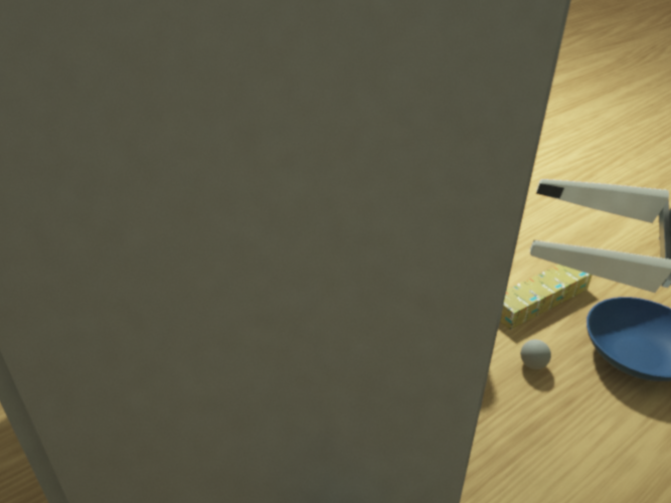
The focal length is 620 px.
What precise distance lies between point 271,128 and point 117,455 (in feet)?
0.860

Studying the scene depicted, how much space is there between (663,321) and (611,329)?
0.258ft

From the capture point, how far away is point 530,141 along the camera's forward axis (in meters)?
0.275

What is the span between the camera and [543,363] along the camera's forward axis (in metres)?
0.878

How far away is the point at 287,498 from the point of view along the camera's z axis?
1.449ft

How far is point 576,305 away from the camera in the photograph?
1.014 m

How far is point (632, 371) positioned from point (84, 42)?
32.48 inches

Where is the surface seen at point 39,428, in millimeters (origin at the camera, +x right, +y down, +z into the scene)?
(-188, 112, 394)

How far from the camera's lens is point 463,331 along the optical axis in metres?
0.344

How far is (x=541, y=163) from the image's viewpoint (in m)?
1.401

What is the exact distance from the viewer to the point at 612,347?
93.1 cm

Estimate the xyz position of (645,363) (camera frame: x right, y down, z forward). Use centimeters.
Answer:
(45.3, 16.4, 90.6)

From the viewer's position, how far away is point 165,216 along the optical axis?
0.298m

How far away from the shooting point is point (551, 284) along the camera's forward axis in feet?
3.284

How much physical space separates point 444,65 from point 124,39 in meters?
0.129

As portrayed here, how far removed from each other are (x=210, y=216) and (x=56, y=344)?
0.425 ft

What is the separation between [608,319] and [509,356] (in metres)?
0.177

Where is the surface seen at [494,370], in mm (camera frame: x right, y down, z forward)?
(231, 173, 899)
